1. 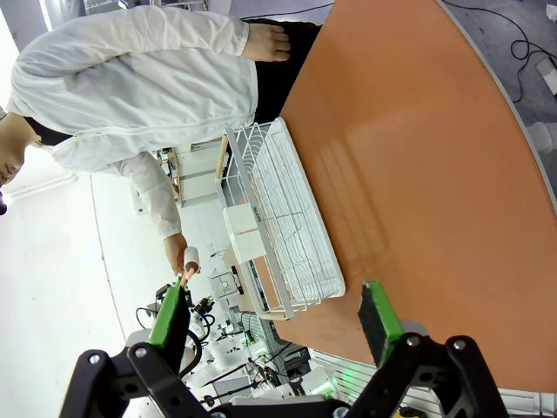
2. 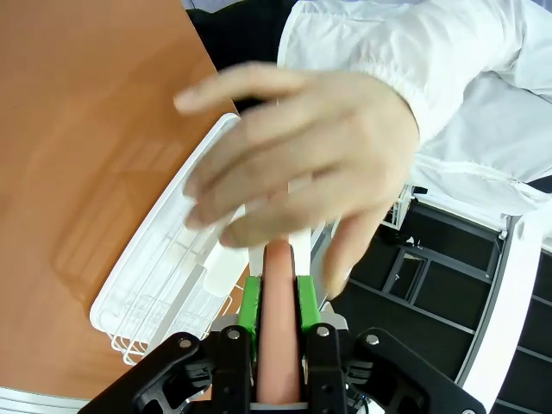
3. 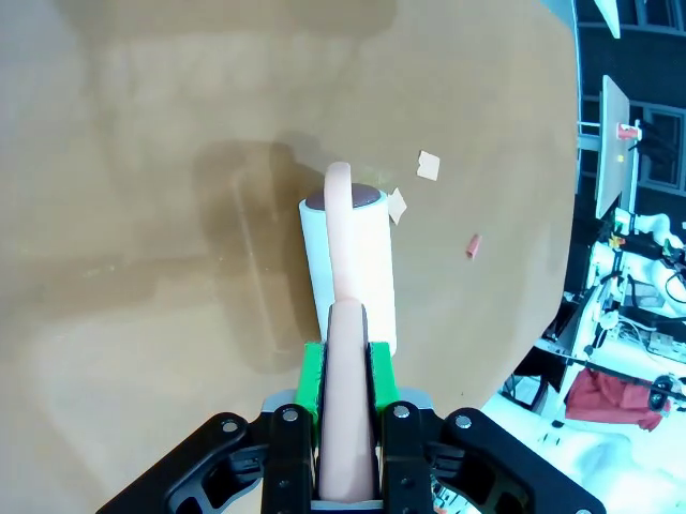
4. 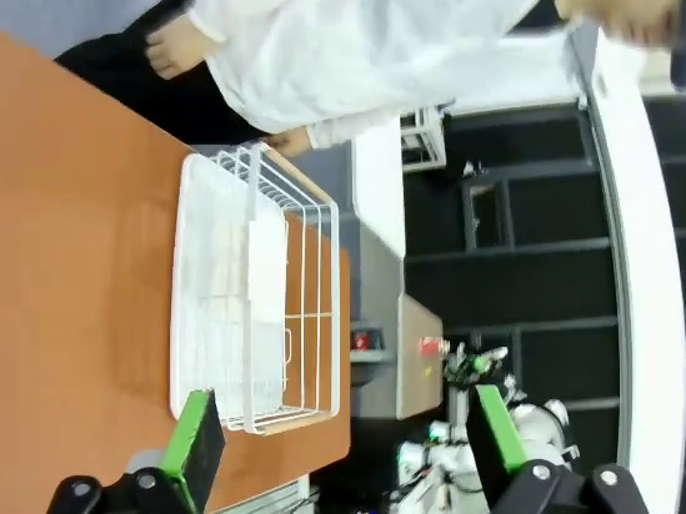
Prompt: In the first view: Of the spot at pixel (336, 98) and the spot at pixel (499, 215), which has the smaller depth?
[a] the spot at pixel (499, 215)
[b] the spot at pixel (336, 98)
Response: [a]

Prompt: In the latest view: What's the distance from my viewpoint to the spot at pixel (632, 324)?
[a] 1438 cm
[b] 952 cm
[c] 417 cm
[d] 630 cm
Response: [c]

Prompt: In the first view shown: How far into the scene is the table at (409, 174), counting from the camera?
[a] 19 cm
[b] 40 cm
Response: [b]

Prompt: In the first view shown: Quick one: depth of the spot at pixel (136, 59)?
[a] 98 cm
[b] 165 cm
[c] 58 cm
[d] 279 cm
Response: [c]

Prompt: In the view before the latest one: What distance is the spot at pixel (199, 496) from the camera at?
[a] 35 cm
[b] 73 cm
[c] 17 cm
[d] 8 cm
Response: [d]

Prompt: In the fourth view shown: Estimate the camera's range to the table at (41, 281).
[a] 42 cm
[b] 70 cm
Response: [a]

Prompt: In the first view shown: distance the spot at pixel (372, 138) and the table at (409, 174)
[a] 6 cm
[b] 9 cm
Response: [b]

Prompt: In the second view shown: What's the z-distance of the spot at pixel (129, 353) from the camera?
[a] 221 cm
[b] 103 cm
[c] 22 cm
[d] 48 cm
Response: [d]

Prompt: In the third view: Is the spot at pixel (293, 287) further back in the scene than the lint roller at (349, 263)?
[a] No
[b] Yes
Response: [b]

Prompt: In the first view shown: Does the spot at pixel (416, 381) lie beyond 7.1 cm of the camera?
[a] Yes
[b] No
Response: [a]

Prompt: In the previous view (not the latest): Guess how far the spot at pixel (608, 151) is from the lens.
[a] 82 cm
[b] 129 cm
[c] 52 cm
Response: [b]

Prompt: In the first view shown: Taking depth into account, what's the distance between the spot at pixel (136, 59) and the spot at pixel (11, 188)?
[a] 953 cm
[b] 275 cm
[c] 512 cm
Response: [c]

